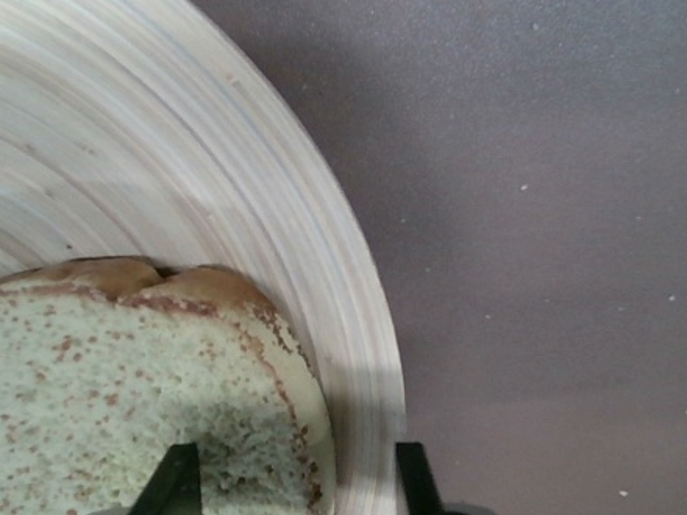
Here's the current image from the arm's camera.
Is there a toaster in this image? No
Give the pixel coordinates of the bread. (36, 390)
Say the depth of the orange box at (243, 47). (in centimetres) I can't find the orange box in this picture.
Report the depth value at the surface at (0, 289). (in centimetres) 14.3 cm
